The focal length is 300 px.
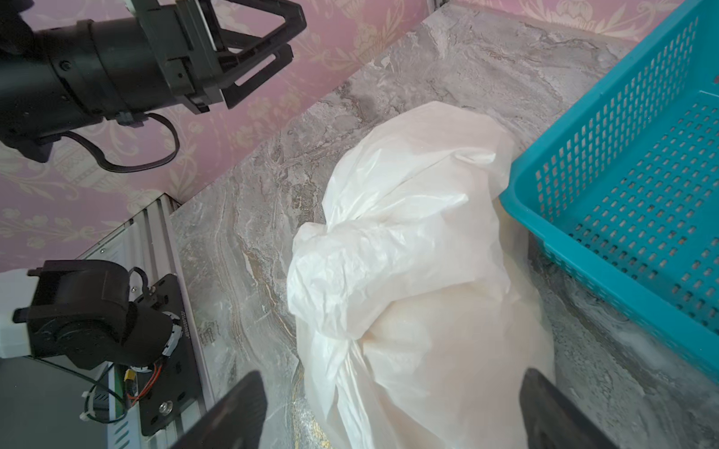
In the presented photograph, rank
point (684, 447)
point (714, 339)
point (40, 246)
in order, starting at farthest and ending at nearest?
1. point (40, 246)
2. point (684, 447)
3. point (714, 339)

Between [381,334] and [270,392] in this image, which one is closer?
[381,334]

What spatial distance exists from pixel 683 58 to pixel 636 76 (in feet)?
0.313

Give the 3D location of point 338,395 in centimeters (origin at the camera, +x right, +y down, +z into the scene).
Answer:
(-1.1, 9.7, 18.9)

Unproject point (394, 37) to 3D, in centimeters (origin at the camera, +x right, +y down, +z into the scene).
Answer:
(8.7, -42.0, 70.6)

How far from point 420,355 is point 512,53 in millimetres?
509

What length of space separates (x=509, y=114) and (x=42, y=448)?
0.726 meters

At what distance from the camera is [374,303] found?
7.19 inches

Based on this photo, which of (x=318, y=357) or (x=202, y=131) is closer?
(x=318, y=357)

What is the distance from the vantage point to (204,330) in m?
0.427

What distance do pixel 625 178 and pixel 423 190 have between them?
0.281 meters

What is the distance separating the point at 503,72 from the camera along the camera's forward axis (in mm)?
464

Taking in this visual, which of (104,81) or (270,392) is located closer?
(104,81)

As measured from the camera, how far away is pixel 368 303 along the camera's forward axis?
0.598 feet

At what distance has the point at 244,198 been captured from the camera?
0.543m

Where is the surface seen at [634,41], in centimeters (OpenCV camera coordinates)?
(41.6, -25.9, 40.7)

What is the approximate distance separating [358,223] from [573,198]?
0.254 meters

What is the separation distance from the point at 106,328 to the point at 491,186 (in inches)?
15.32

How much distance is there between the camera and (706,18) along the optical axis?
0.897 ft

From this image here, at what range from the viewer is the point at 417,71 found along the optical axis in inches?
21.67

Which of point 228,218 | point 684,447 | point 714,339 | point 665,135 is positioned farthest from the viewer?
point 228,218

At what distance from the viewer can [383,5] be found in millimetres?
652

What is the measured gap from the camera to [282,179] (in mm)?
531
